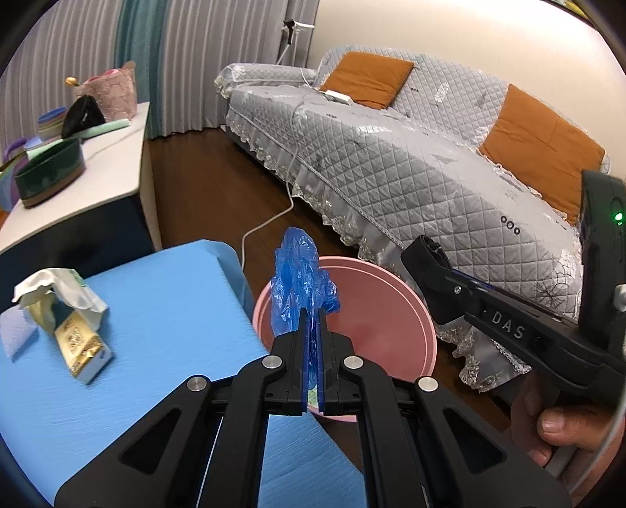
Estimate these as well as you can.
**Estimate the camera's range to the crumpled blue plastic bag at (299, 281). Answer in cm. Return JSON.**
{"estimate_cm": 13.9}

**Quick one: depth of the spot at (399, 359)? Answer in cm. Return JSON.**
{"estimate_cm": 35.8}

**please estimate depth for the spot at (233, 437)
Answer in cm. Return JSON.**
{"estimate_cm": 4.5}

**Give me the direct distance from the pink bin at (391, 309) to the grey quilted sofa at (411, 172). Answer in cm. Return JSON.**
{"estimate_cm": 31.5}

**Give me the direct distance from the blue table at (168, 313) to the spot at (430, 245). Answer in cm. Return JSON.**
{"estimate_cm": 26.8}

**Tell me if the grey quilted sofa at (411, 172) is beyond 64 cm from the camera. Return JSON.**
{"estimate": false}

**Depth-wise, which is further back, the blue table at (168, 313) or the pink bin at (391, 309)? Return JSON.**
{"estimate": "pink bin"}

